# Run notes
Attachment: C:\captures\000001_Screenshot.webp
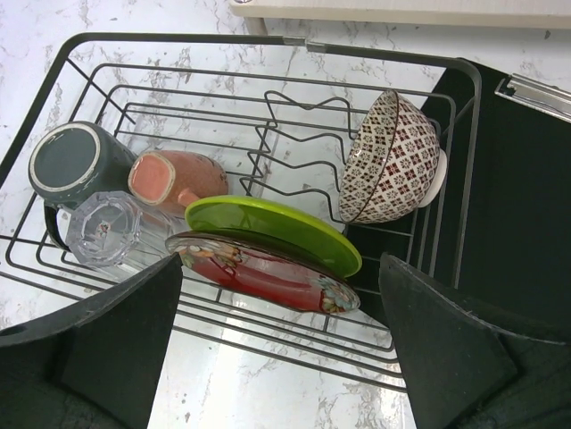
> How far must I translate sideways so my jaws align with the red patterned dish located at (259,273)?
left: 1.9 centimeters
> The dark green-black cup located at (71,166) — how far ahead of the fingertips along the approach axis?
roughly 15.8 centimeters
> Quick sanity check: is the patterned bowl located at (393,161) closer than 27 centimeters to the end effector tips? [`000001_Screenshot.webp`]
yes
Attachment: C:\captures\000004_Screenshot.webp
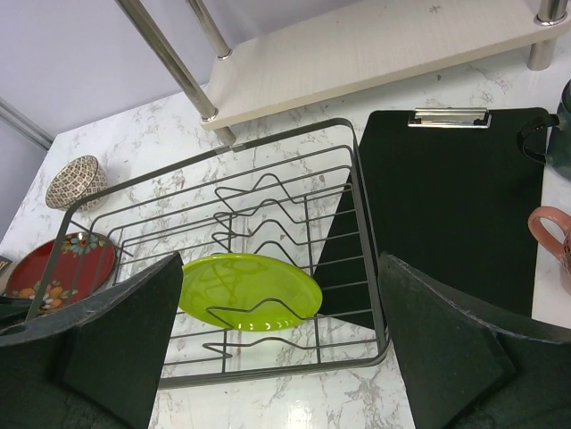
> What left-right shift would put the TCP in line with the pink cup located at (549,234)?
right: 24.5 centimeters
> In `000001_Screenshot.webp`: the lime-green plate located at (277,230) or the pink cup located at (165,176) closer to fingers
the lime-green plate
